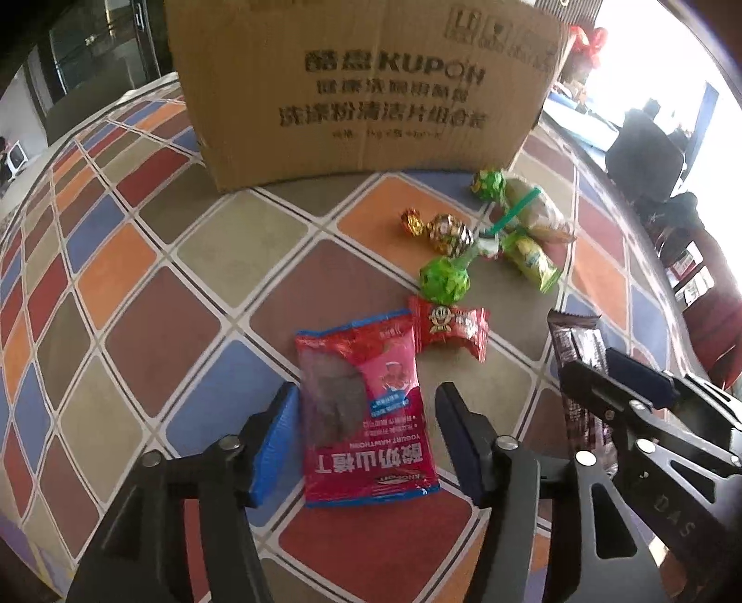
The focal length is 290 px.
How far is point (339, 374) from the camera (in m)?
0.115
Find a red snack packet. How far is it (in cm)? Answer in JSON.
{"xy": [367, 446], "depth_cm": 10.5}
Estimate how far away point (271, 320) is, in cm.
13.7
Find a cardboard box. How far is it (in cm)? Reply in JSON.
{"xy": [295, 88], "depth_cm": 11.1}
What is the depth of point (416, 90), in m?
0.124
